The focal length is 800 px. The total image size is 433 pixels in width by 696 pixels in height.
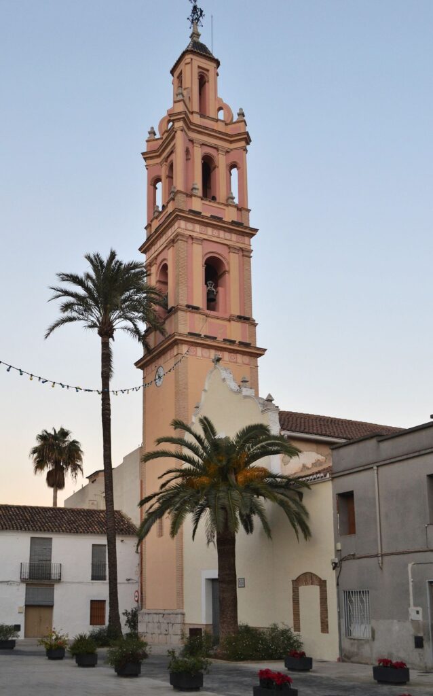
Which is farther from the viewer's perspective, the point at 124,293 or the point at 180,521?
the point at 124,293

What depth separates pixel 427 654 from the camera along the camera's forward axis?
758 inches

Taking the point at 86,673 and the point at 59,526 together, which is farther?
the point at 59,526

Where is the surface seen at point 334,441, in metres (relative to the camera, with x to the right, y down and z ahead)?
(4.55, 3.59, 30.59)

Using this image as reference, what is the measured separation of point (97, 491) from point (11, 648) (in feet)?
62.8

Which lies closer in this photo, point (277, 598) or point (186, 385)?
point (277, 598)

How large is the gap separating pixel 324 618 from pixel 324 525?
8.67 ft

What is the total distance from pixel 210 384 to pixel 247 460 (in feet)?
30.5

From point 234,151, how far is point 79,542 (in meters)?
21.4

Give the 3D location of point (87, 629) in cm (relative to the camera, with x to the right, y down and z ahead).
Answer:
(-631, 1373, 3881)

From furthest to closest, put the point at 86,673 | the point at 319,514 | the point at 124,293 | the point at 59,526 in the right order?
the point at 59,526 > the point at 124,293 > the point at 319,514 > the point at 86,673

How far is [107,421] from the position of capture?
31.0m

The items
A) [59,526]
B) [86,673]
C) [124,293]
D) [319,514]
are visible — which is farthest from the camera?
[59,526]

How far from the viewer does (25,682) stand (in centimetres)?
1734

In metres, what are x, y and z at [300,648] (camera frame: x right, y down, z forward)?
(2.53, 8.98, 23.84)

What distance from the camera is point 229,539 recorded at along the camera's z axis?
23688mm

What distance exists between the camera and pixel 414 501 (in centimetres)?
2031

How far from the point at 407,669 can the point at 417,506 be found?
13.7ft

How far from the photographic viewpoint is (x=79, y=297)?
104 ft

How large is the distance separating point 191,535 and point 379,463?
482 inches

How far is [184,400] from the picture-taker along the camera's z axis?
3359 centimetres

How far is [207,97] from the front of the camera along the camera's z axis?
41.6 meters

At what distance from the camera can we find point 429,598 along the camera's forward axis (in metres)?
19.5
